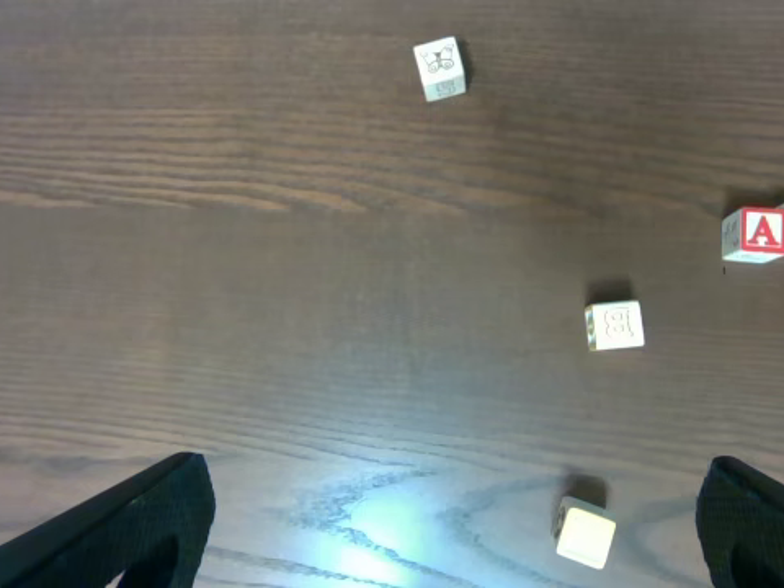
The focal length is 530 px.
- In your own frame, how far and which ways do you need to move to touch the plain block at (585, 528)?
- 85 mm to the right, 202 mm down, 160 mm forward
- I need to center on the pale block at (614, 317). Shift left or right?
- right
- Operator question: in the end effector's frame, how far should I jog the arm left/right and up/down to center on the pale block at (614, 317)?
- 106 mm to the right, 91 mm down
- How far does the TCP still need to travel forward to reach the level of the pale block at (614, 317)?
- 229 mm
